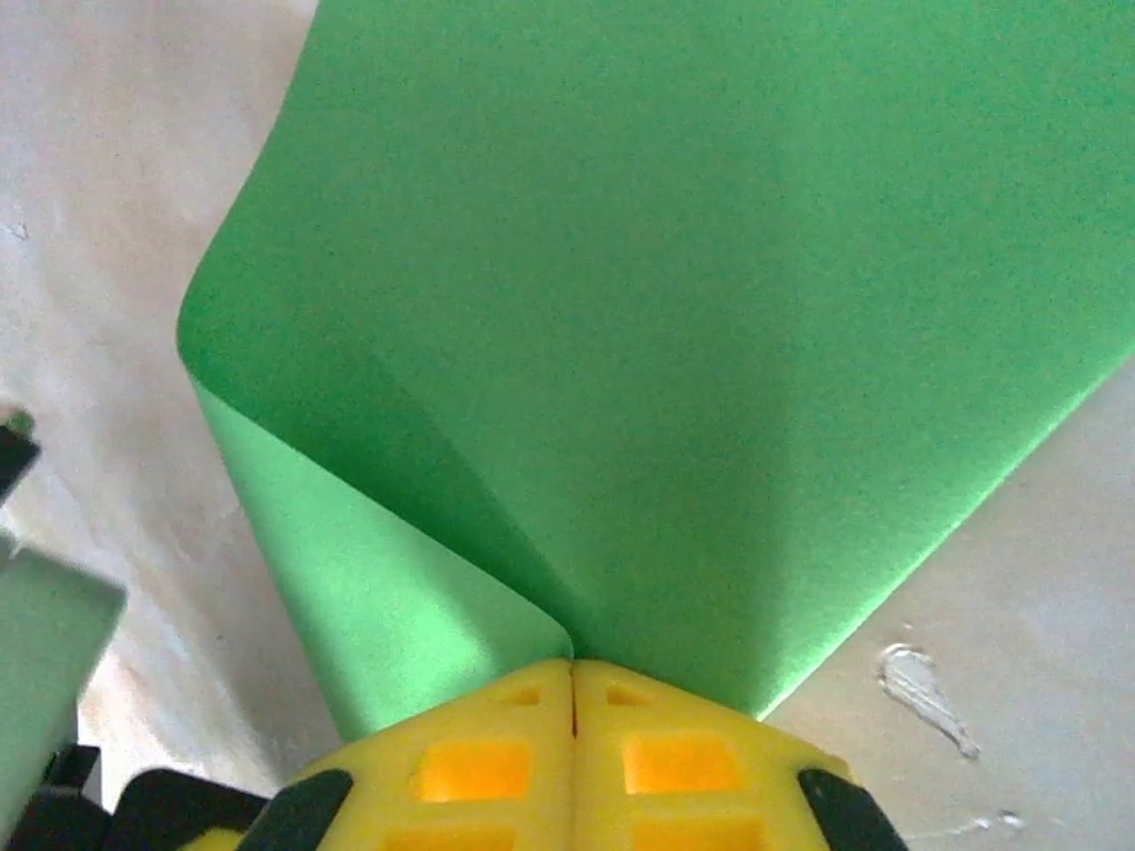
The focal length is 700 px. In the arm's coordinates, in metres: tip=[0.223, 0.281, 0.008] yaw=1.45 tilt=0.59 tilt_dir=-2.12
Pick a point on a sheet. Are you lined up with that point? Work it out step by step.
Sheet: at (710, 320)
Going straight down, the gripper lands at: (572, 696)
Offset right in the image: about 0.018 m
Offset up in the image: about 0.051 m
Image right, in the arm's axes = (cos(yaw), sin(yaw)) = (cos(1.45), sin(1.45)) = (0.121, 0.993)
Image up, in the arm's axes = (-sin(yaw), cos(yaw)) = (-0.993, 0.121)
Move = offset right * image right + offset up * image up = 0.018 * (0.121, 0.993) + 0.051 * (-0.993, 0.121) = (-0.048, 0.024) m
New position = tip + move = (0.223, 0.281) + (-0.048, 0.024) = (0.175, 0.305) m
Length of the move = sqrt((-0.048)^2 + 0.024^2) = 0.054 m
Lined up (within 0.02 m)? 0.054 >= 0.02, so no
